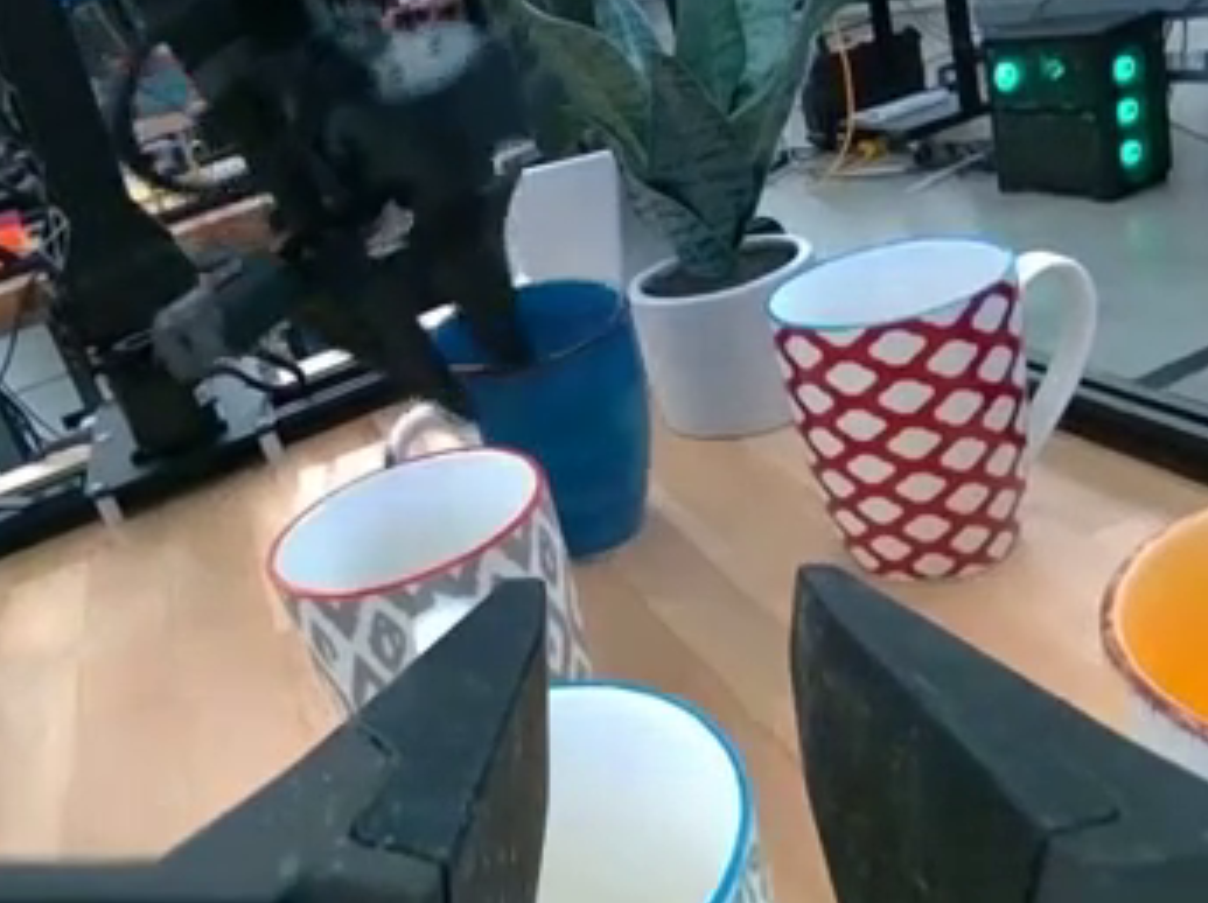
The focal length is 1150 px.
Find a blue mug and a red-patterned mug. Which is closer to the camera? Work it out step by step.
Blue mug: at (561, 407), depth ≈ 46.5 cm
Red-patterned mug: at (926, 432), depth ≈ 37.4 cm
Depths: 37.4 < 46.5
Closer: red-patterned mug
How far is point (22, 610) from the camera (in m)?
0.620
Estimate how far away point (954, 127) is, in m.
4.208
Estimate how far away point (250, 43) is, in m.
0.374
